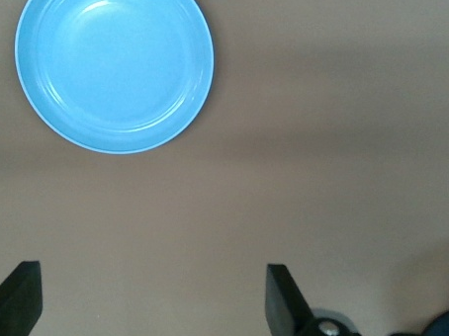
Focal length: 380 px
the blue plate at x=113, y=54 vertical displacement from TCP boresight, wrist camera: 11.4 cm up
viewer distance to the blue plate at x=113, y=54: 39.8 cm
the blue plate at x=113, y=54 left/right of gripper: Left
